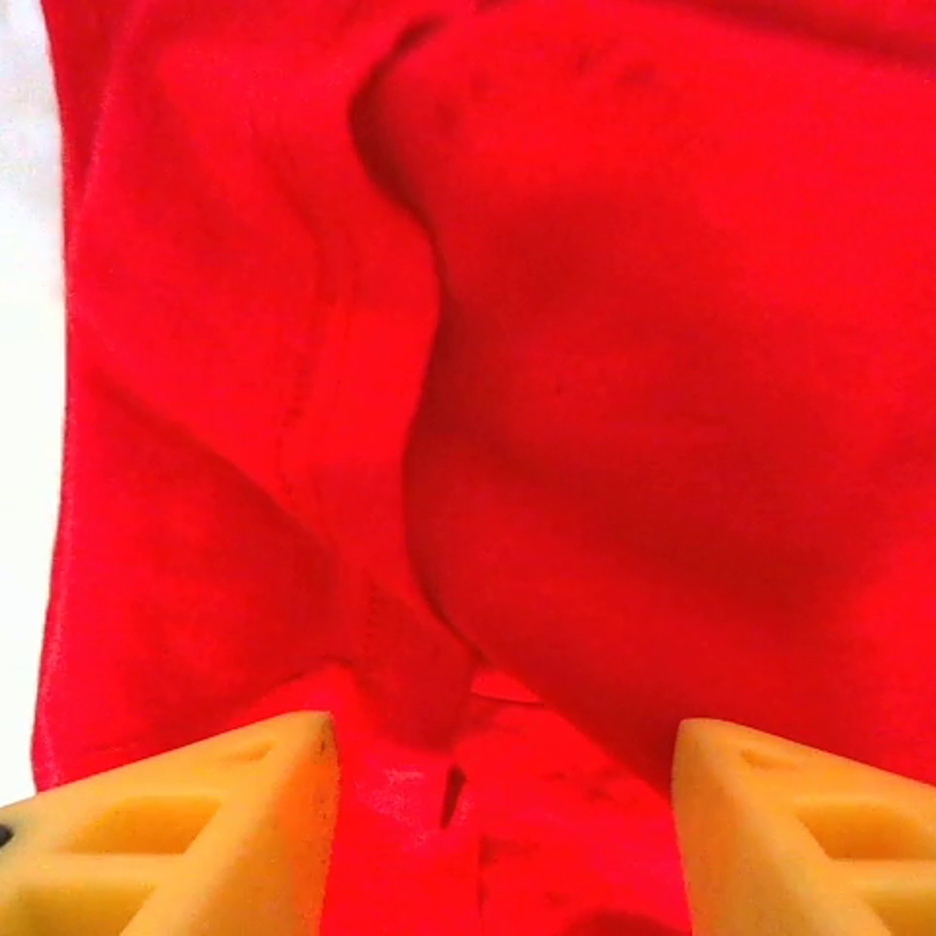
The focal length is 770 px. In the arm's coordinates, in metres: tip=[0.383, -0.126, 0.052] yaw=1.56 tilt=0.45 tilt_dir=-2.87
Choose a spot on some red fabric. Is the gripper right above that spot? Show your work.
Red fabric: at (632, 365)
Going straight down, the gripper lands at: (530, 684)
Error right in the picture ≈ 0.015 m
Error up in the picture ≈ 0.050 m
Picture right, in the arm's axes = (cos(yaw), sin(yaw)) = (cos(1.56), sin(1.56)) = (0.011, 1.000)
Picture up, in the arm's axes = (-sin(yaw), cos(yaw)) = (-1.000, 0.011)
Move = error right × picture right + error up × picture up = 0.015 × (0.011, 1.000) + 0.050 × (-1.000, 0.011) = (-0.050, 0.016) m
Target = tip + move = (0.383, -0.126) + (-0.050, 0.016) = (0.333, -0.110) m
Distance to move = √((-0.050)² + 0.016²) = 0.052 m
Lined up (within 0.02 m)? 0.052 ≥ 0.02, so no
